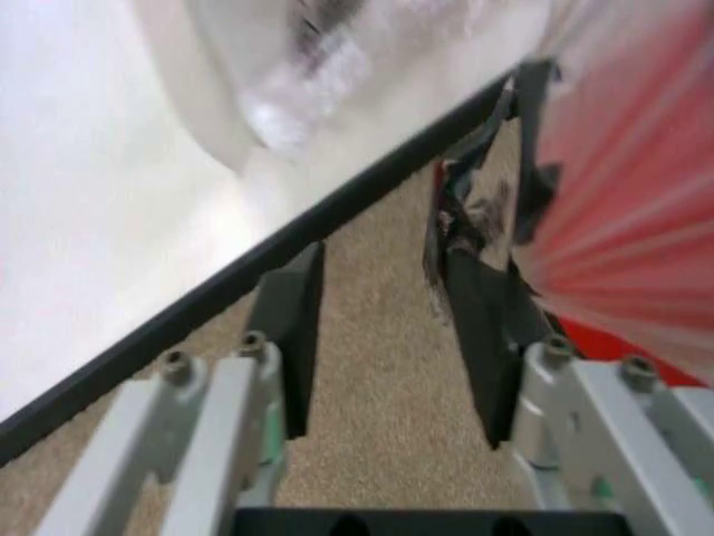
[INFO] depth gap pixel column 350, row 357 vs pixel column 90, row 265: 3.7 inches.
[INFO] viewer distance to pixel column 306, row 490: 14.9 inches.
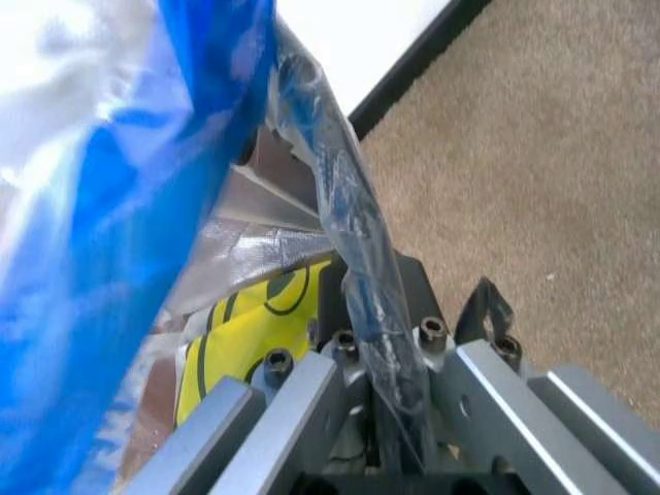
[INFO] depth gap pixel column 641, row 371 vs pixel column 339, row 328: 8.9 inches.
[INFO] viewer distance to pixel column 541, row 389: 3.0 inches.
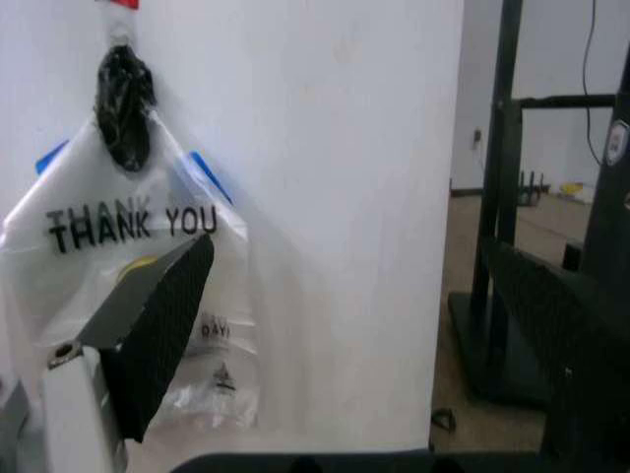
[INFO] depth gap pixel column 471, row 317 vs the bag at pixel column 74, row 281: 22.6 inches.
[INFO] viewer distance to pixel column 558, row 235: 79.6 inches.
